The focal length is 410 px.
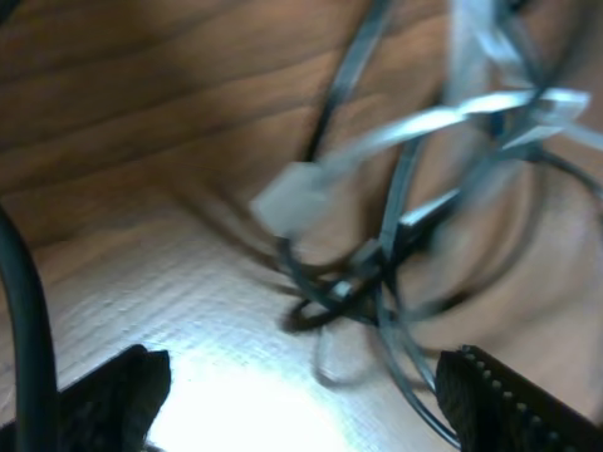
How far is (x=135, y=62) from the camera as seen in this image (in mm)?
138

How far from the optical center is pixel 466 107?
0.660 ft

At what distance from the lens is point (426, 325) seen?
0.655ft

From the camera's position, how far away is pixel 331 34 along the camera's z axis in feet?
0.552

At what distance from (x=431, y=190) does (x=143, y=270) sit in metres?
0.133

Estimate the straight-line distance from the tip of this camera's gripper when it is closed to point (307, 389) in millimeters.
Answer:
87

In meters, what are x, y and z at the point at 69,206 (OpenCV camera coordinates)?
(-0.076, -0.006, 0.133)

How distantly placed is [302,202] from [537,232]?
5.83 inches

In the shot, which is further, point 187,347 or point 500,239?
point 500,239

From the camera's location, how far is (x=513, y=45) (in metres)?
0.212

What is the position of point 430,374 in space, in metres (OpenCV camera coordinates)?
(0.064, 0.074, 0.202)

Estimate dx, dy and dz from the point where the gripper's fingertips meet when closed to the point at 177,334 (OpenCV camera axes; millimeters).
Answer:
(-45, 6, 55)

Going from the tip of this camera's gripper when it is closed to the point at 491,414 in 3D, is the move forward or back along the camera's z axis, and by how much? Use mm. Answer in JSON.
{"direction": "back", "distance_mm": 17}

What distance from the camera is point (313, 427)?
177 millimetres

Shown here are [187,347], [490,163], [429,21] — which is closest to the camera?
[187,347]

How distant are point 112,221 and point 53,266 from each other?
23mm

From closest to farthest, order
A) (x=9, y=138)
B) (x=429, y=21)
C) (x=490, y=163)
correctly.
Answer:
(x=9, y=138) < (x=429, y=21) < (x=490, y=163)

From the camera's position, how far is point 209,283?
0.505 ft

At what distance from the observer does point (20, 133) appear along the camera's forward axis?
4.97 inches

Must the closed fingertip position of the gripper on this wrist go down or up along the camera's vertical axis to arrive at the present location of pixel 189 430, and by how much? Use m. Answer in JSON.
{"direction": "down", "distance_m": 0.044}

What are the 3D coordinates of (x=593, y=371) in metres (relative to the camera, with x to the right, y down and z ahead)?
(0.191, 0.095, 0.263)

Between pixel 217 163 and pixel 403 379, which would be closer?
pixel 217 163

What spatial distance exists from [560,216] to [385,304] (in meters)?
0.132

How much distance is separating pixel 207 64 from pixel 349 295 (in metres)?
0.110

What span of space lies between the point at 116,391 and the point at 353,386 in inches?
5.03

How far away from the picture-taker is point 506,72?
21.1 cm

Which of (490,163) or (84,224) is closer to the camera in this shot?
(84,224)
